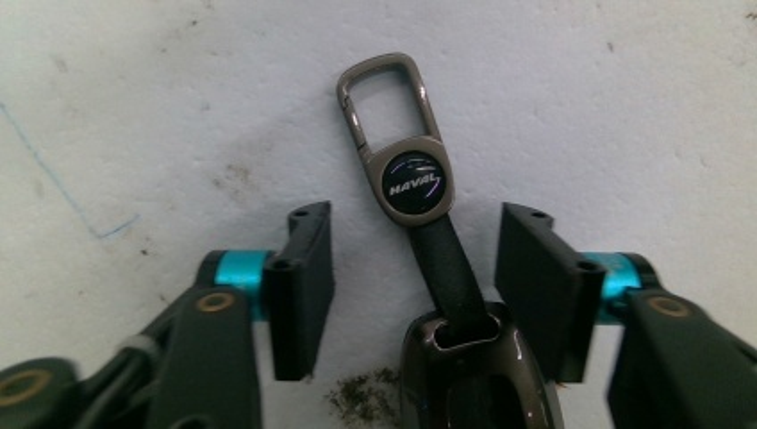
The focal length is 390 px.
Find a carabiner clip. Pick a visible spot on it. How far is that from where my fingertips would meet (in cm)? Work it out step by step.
Where the fingertips would meet: at (411, 240), depth: about 11.4 cm
Carabiner clip: at (407, 170), depth: about 9.7 cm
Ahead = object depth - fingertip depth = 9.7 - 11.4 = -1.7 cm
Right of the fingertips: about -0.2 cm
Down from the fingertips: about -1.8 cm
Distance = sqrt(ahead^2 + right^2 + down^2) = sqrt((-1.7)^2 + (-0.2)^2 + (-1.8)^2) = 2.5 cm
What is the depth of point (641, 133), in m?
0.11
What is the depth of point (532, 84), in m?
0.10
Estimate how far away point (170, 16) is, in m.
0.10
